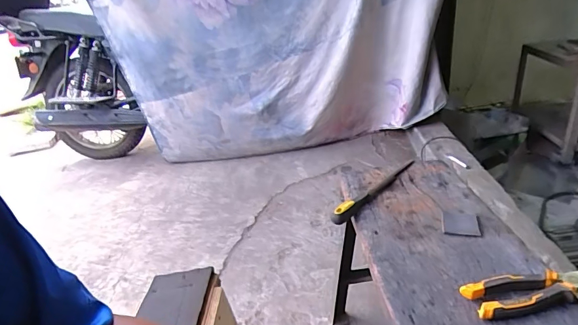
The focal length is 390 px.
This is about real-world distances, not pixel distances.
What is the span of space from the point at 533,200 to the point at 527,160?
1.215 ft

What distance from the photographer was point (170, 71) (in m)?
1.725

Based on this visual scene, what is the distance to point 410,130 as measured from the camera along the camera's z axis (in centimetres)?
187.4

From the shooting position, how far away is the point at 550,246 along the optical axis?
1.068 meters

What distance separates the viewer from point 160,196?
1.788 metres

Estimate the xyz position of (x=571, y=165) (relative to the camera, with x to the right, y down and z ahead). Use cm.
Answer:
(149.8, 1.6, 208.5)

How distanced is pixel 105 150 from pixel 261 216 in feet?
3.972

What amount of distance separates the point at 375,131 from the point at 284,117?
47.9 centimetres

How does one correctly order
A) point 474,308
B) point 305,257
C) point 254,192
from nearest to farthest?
point 474,308
point 305,257
point 254,192

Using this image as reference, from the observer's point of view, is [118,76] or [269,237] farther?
[118,76]

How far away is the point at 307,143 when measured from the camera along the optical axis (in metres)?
1.969

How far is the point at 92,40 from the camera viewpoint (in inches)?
74.11

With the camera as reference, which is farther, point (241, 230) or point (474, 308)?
point (241, 230)

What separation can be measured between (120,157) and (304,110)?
1.086 meters

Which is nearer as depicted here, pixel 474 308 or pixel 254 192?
pixel 474 308

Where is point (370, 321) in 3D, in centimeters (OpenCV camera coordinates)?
(21.3, 41.5, 102.4)

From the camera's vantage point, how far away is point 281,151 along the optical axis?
2018 millimetres

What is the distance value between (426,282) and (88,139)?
217.4 cm

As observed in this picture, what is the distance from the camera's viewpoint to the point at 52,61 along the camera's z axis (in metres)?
1.953

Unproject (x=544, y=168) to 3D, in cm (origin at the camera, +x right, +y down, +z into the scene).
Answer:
(136.7, 3.0, 209.8)

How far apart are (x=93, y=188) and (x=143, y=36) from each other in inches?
32.26

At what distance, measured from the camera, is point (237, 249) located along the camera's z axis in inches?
54.41

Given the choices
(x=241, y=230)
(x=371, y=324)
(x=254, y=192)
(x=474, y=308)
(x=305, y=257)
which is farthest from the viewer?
(x=254, y=192)
